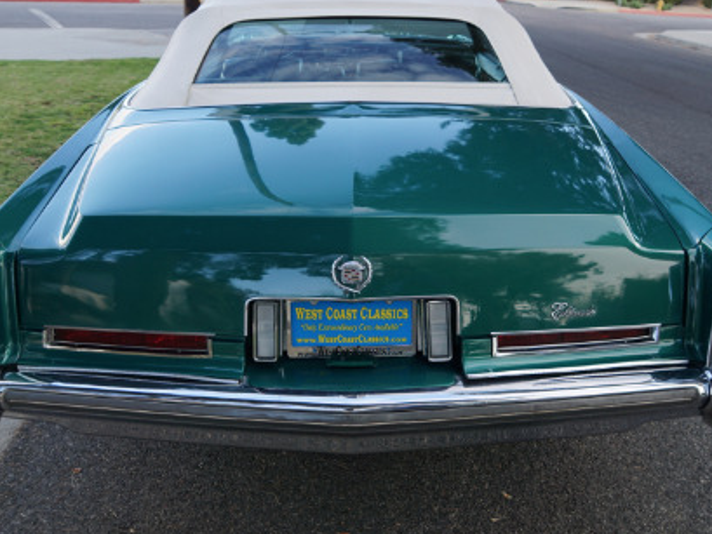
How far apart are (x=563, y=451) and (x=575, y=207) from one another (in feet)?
3.50

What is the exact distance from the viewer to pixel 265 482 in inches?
98.9

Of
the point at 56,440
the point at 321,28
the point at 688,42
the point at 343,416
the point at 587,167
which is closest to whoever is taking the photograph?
the point at 343,416

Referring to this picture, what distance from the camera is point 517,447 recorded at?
108 inches

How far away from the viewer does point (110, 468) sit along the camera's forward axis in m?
2.57

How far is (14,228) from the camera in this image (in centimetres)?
209

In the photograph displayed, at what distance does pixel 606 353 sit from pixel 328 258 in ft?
2.68

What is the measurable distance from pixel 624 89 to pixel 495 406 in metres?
10.1

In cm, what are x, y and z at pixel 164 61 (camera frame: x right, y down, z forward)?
(-79, -85, 303)

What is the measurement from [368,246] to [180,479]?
115 centimetres

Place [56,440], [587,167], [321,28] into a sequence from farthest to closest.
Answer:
1. [321,28]
2. [56,440]
3. [587,167]

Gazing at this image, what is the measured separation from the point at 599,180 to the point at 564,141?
283mm

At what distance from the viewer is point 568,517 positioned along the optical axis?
2.36 m

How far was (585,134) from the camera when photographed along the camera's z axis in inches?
102

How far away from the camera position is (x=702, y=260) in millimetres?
2044

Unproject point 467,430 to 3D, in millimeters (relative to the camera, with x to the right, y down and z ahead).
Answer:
(295, 433, 1985)

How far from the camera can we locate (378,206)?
2006 millimetres

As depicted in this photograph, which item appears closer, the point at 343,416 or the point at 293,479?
the point at 343,416

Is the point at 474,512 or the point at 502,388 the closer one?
the point at 502,388

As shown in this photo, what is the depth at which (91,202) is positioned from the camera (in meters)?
2.08

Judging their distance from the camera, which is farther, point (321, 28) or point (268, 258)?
point (321, 28)

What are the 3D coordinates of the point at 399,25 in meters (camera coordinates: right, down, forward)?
(0.19, -1.08, 3.30)

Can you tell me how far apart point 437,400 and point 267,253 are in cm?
58
